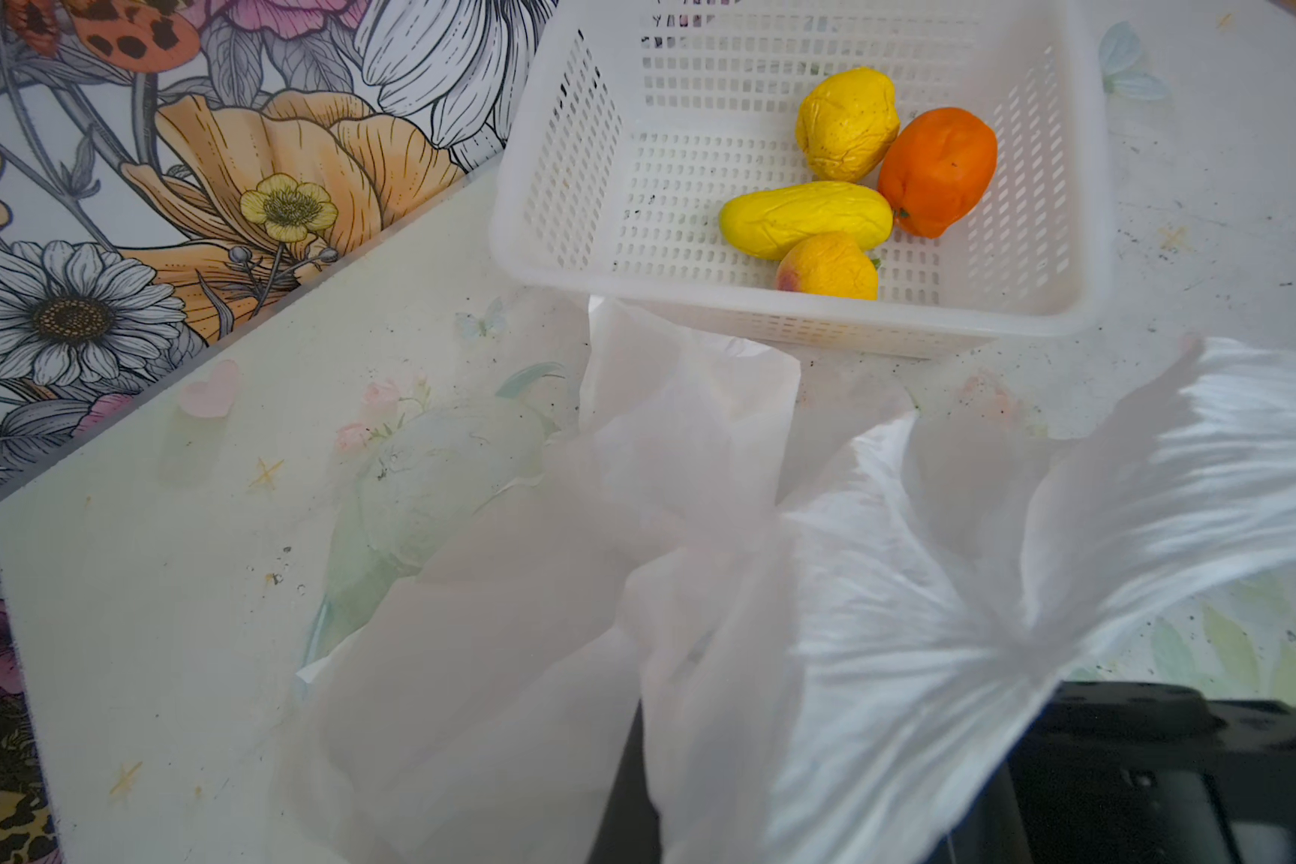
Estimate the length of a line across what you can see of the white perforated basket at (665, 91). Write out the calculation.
Actual span ≈ 35.9 cm
Edges: (499, 178), (1108, 178)
Span in pixels = 1108 − 499 = 609 px
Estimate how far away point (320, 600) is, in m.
0.36
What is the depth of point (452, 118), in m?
0.45
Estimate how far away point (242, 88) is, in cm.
34.6
